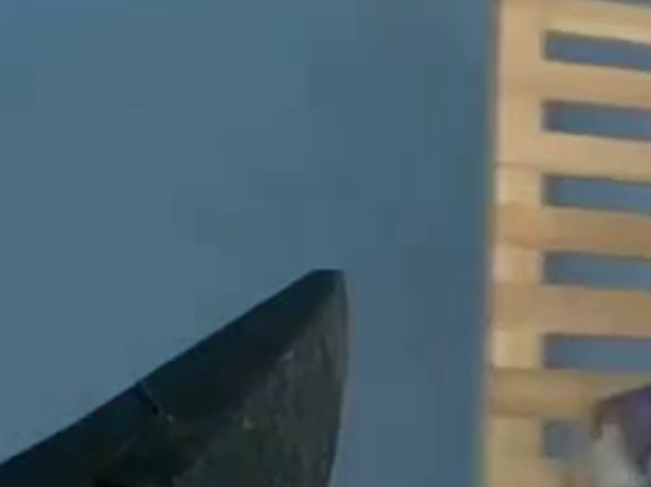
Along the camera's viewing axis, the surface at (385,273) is 47 cm out.
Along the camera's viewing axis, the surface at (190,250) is 47 cm out.
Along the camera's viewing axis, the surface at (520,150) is 31 cm out.
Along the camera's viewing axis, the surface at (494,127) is 32 cm out.
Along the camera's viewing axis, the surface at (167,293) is 46 cm out.
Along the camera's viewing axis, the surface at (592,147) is 31 cm out.
